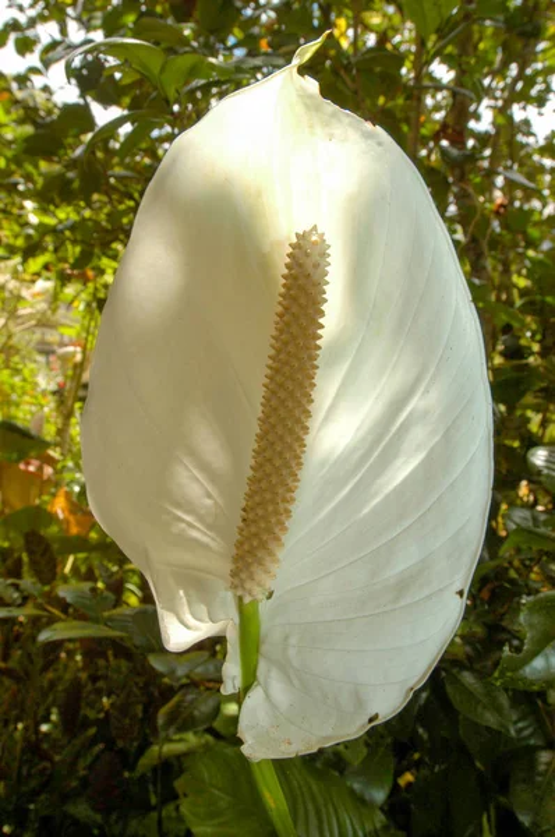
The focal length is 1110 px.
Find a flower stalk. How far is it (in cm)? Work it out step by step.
Position in the image: (265, 766)
Opposite edges: (240, 599), (279, 836)
Apparent size = sqrt((279 - 240)**2 + (836 - 599)**2) = 240 px
Actual size ~ 6.2 cm
Depth = focal length * actual size / apparent size = 1110 * 6.2 / 240 = 28.7 cm
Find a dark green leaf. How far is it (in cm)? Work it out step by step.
Position in the image: (222, 797)
Opposite edges: (194, 756), (250, 836)
Apparent size = sqrt((250 - 194)**2 + (836 - 756)**2) = 98 px
Actual size ~ 3.1 cm
Depth = focal length * actual size / apparent size = 1110 * 3.1 / 98 = 35.1 cm
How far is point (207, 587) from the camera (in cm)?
29.3
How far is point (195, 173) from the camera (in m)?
0.275
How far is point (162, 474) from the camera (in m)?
0.283
